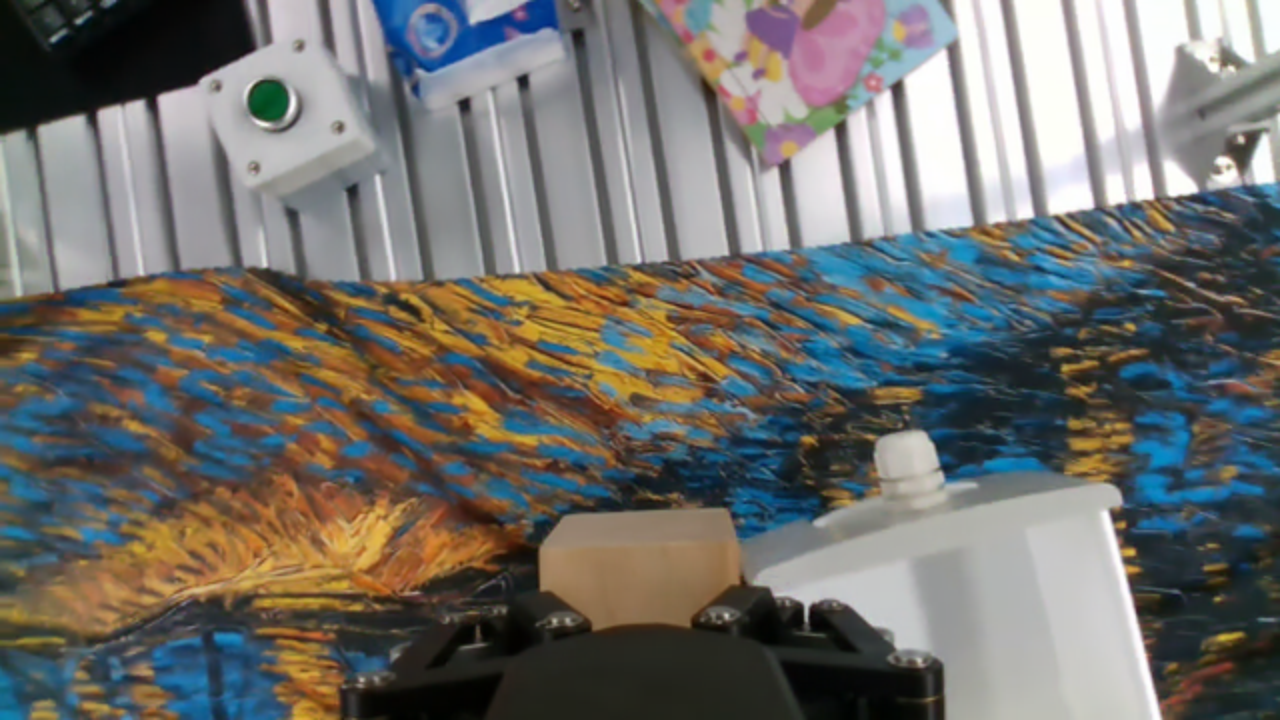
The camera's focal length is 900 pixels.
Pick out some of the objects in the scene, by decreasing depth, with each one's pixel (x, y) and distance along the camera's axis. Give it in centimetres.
colorful floral booklet: [789, 71]; 58.8 cm
painting print cloth: [225, 493]; 58.4 cm
metal bracket: [1217, 111]; 57.3 cm
blue tissue pack: [449, 51]; 55.5 cm
white plastic container: [1017, 583]; 48.3 cm

